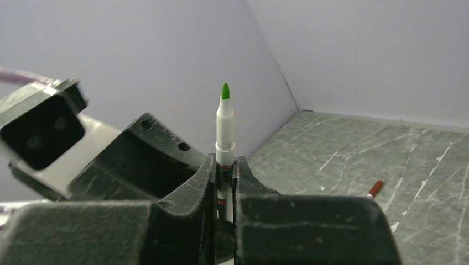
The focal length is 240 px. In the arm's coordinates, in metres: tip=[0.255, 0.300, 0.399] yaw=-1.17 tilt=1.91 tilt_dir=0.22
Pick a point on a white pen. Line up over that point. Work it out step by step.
White pen: pixel (225, 113)
Going straight down, the gripper lands: below the picture
Offset right in the picture ≈ 0.018 m
Offset up in the picture ≈ -0.021 m (as if seen from straight overhead; perspective puts the point's pixel above the landing spot)
Picture right, in the arm's axes = (cos(yaw), sin(yaw)) = (cos(-1.17), sin(-1.17)) = (0.390, -0.921)
Picture up, in the arm's axes = (-sin(yaw), cos(yaw)) = (0.921, 0.390)
Move = offset right × picture right + offset up × picture up = 0.018 × (0.390, -0.921) + (-0.021) × (0.921, 0.390) = (-0.012, -0.025) m
Target = tip + move = (0.255, 0.300) + (-0.012, -0.025) = (0.243, 0.275) m
Distance to move = √((-0.012)² + (-0.025)²) = 0.028 m
Lined up already (within 0.02 m)? 0.028 ≥ 0.02, so no
